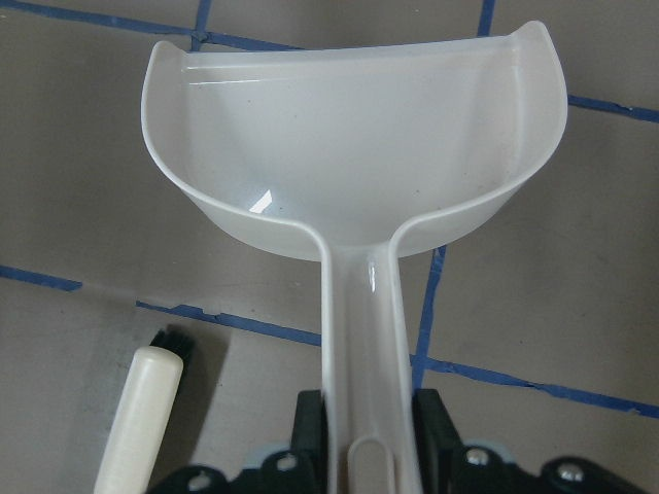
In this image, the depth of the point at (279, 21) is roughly 409 mm.
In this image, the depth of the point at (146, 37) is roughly 418 mm.
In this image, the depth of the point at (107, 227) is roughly 413 mm.
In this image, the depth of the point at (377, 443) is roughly 151 mm.
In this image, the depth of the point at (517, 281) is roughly 385 mm.
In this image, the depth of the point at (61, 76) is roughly 422 mm.
